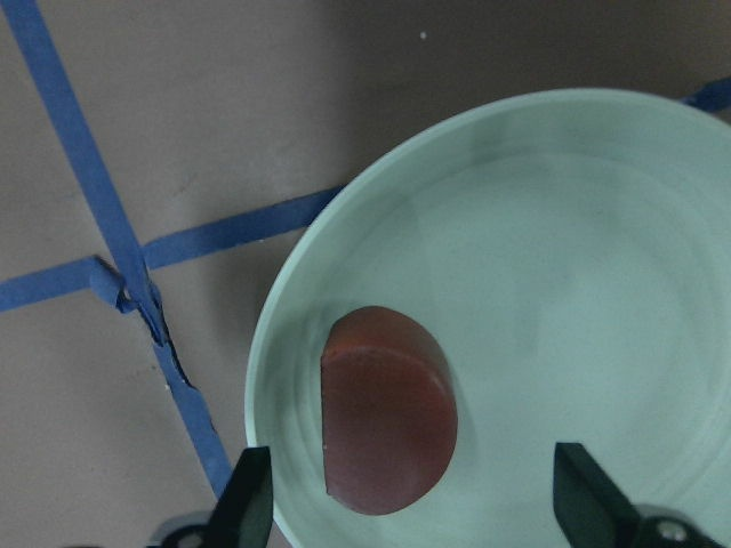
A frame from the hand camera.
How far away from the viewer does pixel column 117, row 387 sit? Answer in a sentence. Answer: Seen from the camera, pixel column 117, row 387 lies at a depth of 187mm.
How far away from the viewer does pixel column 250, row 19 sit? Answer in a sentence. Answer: Seen from the camera, pixel column 250, row 19 lies at a depth of 156mm.
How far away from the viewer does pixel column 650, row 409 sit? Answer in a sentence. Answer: Seen from the camera, pixel column 650, row 409 lies at a depth of 200mm.
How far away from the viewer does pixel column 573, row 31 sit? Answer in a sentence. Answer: Seen from the camera, pixel column 573, row 31 lies at a depth of 164mm.
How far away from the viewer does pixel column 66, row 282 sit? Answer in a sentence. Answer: Seen from the camera, pixel column 66, row 282 lies at a depth of 175mm.
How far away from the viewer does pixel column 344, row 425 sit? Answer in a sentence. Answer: Seen from the camera, pixel column 344, row 425 lies at a depth of 155mm.
